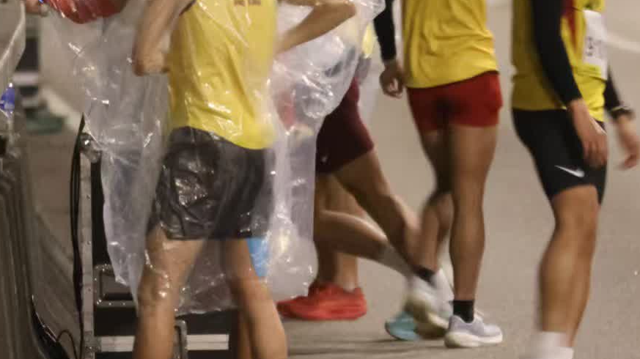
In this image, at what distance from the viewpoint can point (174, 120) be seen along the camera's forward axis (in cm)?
1600

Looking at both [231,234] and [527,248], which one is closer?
[231,234]

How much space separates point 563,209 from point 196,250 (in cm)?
247

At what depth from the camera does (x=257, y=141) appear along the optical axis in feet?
52.7

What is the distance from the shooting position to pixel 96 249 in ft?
57.7

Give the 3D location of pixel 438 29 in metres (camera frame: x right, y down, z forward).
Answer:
(0.45, -0.57, 20.37)

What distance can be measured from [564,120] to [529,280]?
532 cm

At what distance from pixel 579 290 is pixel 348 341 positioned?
2.76 meters

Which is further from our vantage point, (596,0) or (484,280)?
(484,280)

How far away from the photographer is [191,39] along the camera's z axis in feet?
52.2

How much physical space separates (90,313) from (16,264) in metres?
1.22

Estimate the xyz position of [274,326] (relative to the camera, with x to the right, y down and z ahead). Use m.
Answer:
(-0.14, 0.44, 16.05)

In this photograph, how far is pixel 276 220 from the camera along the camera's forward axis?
16691mm

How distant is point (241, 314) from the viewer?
16210mm

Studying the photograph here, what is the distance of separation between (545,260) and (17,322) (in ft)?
9.48

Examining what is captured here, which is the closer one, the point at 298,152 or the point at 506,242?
the point at 298,152

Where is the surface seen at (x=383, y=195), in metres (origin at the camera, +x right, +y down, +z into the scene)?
(0.24, 0.06, 20.68)

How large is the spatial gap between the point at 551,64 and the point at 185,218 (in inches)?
95.7

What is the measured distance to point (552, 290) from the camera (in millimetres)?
18028

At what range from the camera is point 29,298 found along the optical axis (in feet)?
55.7

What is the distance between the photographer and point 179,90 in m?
16.0
